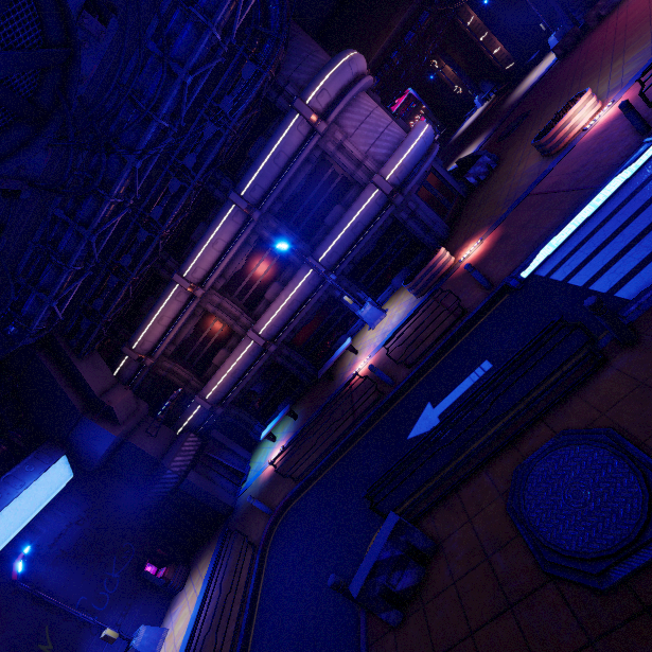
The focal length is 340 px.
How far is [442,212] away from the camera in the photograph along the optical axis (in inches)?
698

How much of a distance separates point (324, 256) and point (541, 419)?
1237 cm

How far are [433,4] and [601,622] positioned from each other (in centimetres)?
3223

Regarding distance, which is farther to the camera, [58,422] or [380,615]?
[58,422]

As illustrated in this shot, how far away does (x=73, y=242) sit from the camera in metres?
9.85

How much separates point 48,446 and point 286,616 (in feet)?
45.6

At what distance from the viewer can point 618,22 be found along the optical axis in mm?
17211

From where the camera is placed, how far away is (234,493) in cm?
1733

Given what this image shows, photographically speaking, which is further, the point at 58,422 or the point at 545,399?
the point at 58,422

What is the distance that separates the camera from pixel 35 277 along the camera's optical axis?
9.61 metres

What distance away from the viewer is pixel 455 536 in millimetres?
5886

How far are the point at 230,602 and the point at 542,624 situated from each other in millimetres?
10138

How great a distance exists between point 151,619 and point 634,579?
58.3 feet

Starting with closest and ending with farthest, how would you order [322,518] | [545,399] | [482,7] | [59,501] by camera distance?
[545,399]
[322,518]
[59,501]
[482,7]

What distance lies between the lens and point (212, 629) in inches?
417

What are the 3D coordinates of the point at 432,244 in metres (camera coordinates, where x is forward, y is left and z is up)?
(17.06, -5.33, 4.08)

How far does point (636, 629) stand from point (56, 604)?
55.7 feet

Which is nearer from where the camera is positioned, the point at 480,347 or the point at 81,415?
the point at 480,347

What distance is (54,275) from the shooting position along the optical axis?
10.1 m

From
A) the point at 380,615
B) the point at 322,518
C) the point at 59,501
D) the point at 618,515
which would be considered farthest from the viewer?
the point at 59,501

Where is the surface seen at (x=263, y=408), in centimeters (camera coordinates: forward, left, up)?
(2068, 381, -507)

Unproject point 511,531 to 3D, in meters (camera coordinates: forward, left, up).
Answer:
(5.18, -2.85, -3.16)

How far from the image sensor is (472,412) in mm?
7828
